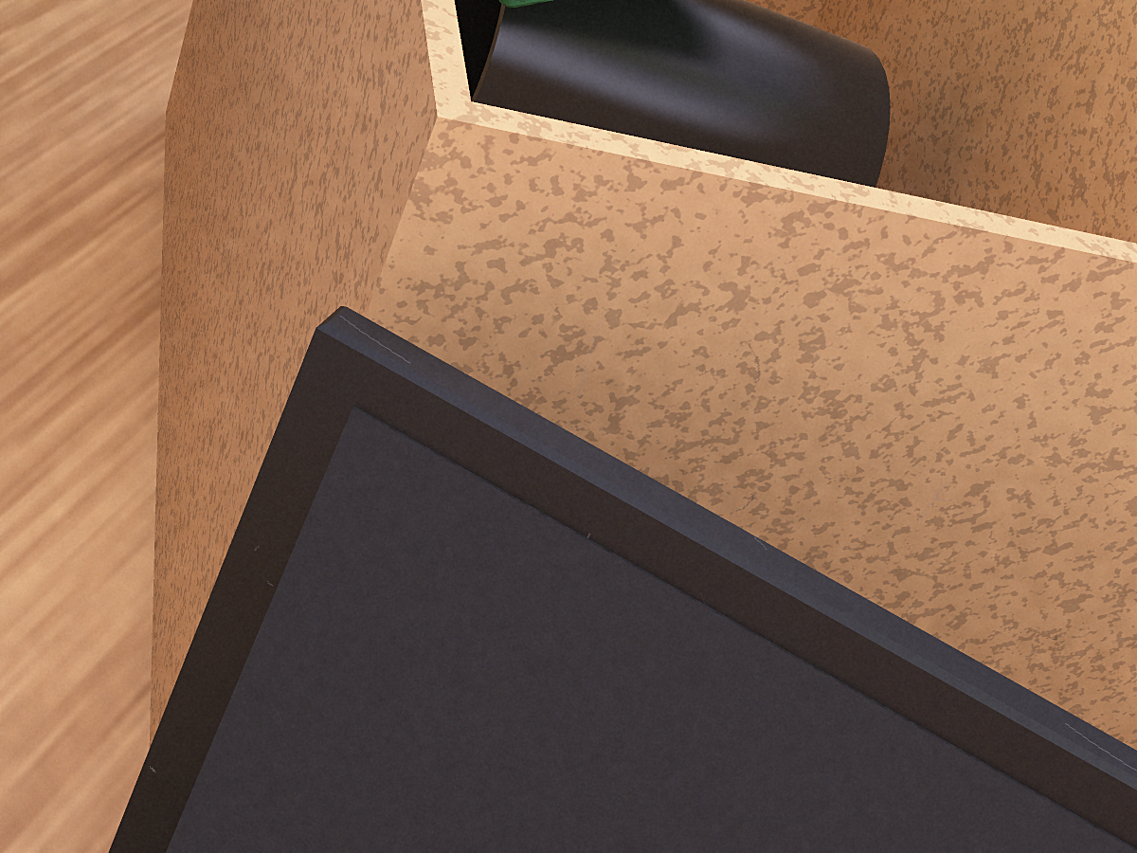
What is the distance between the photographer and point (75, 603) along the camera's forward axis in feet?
1.523

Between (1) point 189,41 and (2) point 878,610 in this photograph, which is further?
(1) point 189,41

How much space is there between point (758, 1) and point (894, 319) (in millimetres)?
326

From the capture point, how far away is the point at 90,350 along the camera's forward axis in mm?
528

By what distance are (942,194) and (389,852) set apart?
0.973 ft

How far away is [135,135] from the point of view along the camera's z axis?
1.980 ft

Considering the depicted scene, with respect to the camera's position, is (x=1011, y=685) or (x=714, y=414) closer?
(x=1011, y=685)

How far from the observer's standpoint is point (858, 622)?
249mm

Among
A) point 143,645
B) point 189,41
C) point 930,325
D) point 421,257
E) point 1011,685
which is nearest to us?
point 1011,685

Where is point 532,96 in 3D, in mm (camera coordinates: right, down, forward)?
(-9, -80, 458)

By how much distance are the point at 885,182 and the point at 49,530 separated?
0.257 meters

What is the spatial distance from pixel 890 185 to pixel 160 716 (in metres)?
0.262

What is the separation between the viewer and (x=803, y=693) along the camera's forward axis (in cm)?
25.5

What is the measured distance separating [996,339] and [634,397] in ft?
0.201

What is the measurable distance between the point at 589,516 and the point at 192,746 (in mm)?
83

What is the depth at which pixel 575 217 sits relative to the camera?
0.934 ft

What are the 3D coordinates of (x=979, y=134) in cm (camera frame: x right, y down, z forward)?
(11.1, -7.9, 50.9)

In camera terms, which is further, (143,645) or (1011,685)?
(143,645)

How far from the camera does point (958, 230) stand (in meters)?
0.297

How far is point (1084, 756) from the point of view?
0.246 m

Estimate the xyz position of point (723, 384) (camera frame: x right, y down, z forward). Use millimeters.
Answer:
(26, -7, 314)

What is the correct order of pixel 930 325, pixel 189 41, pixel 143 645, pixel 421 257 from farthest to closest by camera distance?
pixel 189 41 → pixel 143 645 → pixel 930 325 → pixel 421 257

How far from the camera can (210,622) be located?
283mm
